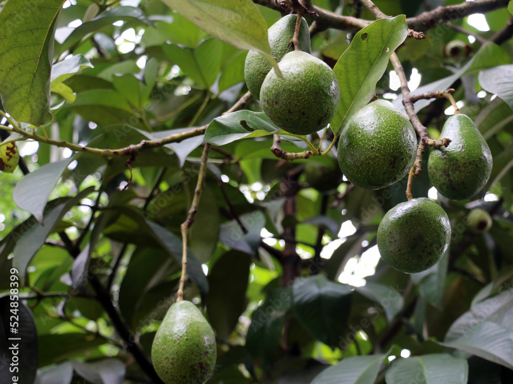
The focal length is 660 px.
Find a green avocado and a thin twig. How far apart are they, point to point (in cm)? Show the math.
Green avocado: pixel (184, 348), depth ≈ 76.3 cm
Thin twig: pixel (191, 219), depth ≈ 85.9 cm
Gap in the image plane ≈ 14.8 cm
Depth gap = 85.9 - 76.3 = 9.6 cm
Distance = √(gap in the image plane² + depth gap²) = √(14.8² + 9.6²) = 17.6 cm
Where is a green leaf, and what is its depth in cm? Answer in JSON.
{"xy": [366, 65], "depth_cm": 75.2}
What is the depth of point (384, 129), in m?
0.708
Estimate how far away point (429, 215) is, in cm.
74.1
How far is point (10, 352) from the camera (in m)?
1.042
